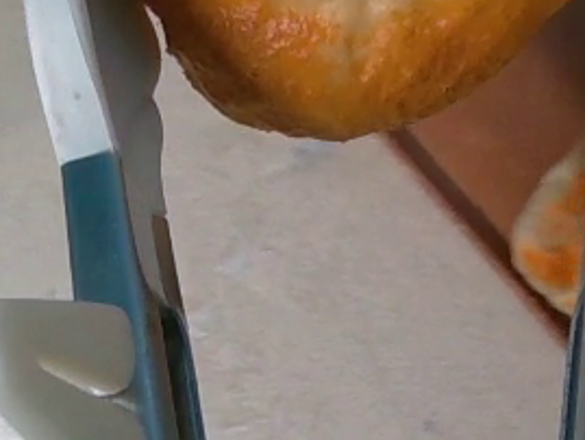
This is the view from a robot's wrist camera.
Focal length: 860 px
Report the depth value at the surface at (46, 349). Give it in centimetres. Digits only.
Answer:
7.7
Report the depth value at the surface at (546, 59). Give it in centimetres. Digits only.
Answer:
25.5
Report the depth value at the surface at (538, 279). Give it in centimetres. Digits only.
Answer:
22.6
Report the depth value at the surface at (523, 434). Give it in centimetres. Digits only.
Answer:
24.7
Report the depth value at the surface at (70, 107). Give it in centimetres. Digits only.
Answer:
9.6
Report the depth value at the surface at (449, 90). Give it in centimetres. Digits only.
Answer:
11.5
